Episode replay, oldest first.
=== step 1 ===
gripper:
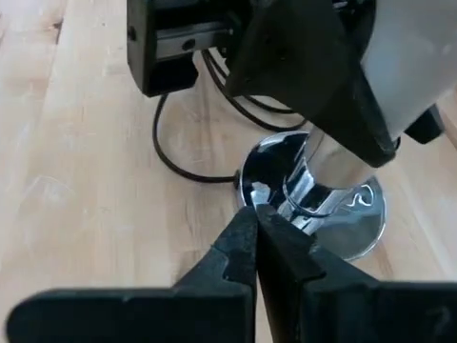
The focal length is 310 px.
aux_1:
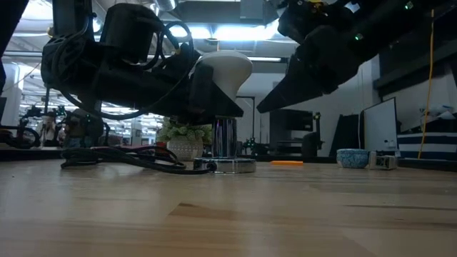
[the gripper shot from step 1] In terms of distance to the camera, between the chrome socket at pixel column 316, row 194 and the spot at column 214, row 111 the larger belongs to the spot at column 214, row 111.
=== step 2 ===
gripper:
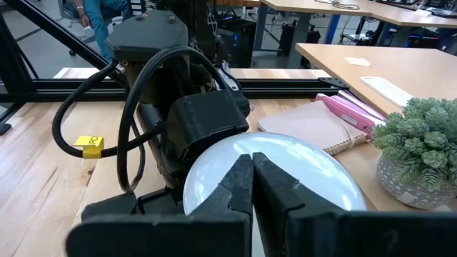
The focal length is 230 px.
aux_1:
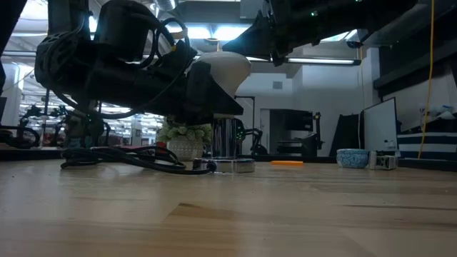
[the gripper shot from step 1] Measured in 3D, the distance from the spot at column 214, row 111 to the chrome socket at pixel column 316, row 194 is 122 mm.
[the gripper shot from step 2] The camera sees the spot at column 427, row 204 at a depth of 291 mm.
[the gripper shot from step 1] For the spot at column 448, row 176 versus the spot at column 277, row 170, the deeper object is the spot at column 448, row 176.
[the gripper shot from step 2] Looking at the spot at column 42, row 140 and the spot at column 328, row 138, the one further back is the spot at column 328, row 138.
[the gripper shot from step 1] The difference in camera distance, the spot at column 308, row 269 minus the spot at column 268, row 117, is -198 mm.
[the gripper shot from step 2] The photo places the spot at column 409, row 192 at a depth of 301 mm.
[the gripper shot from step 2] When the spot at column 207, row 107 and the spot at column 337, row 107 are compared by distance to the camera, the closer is the spot at column 207, row 107.
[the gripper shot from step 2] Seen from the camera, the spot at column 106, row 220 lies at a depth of 35 mm.
